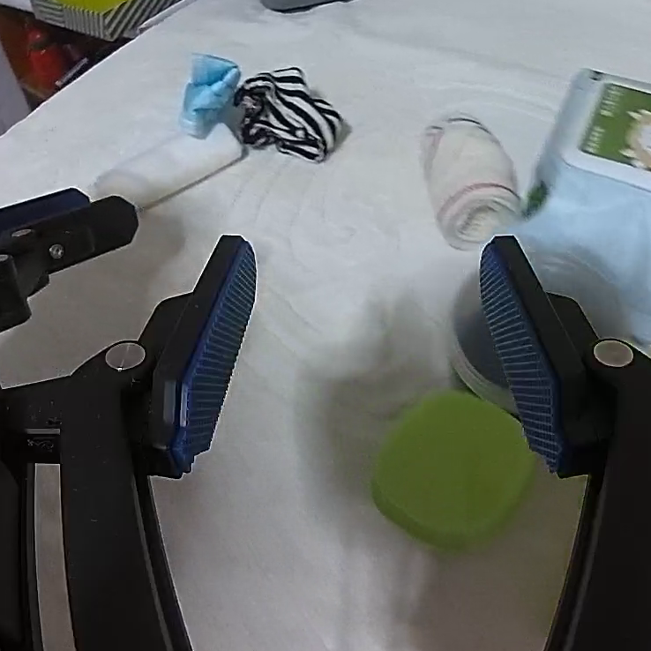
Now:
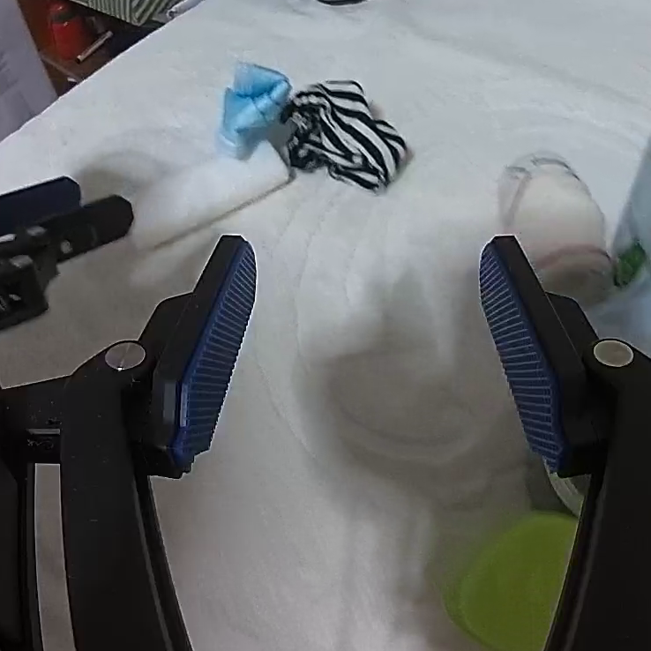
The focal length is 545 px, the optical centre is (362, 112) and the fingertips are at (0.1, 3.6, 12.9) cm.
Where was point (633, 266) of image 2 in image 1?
[538, 201]
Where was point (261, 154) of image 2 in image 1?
[217, 134]
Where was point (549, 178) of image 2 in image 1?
[461, 132]
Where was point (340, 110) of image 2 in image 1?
[283, 91]
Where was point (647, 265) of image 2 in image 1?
[547, 196]
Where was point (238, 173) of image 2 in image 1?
[197, 150]
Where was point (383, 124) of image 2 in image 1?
[321, 102]
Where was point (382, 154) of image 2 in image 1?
[320, 127]
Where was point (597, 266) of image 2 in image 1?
[502, 200]
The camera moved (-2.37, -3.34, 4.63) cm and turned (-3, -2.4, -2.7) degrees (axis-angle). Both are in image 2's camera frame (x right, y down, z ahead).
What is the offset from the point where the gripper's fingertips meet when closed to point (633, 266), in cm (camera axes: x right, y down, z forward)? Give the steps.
Same point in image 1: (538, 201)
Lens distortion: too large to triangulate
Estimated depth ≈ 21.5 cm
Right of the camera ≈ 12.1 cm
Down from the camera ≈ 6.9 cm
From the fingertips = (right, down, depth) - fingertips = (12.1, 6.9, 21.5) - (0.1, 3.6, 12.9) = (12.0, 3.3, 8.6) cm
If I closed now, would that point be between the fingertips? no
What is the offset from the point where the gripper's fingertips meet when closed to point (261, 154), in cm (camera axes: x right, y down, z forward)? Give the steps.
Same point in image 1: (217, 134)
Lens distortion: small
Corrected for the turn = (217, 134) rotated by (3, 2.4, 2.7) degrees = (241, 99)
Disparity in y = 99 - 154 = -55 px
Pixels from centre = 99 - 112 = -13 px
Depth = (focal length × move down - pixels from centre × move ahead) / disparity = (545 × (-3.34) - (-13) × 4.63) / (-55) = (-1820.3 - (-60.19)) / (-55) = -1760.11 / (-55) = 32.0 cm
Right of the camera = (x - centre x) × depth / focal length = (261 - 362) × 32.0 / 545 = -5.9 cm
Down from the camera = (y - centre y) × depth / focal length = (154 - 112) × 32.0 / 545 = 2.5 cm
From the fingertips = (right, down, depth) - fingertips = (-5.9, 2.5, 32.0) - (0.1, 3.6, 12.9) = (-6.0, -1.1, 19.1) cm
If I closed now, would that point be between the fingertips? no
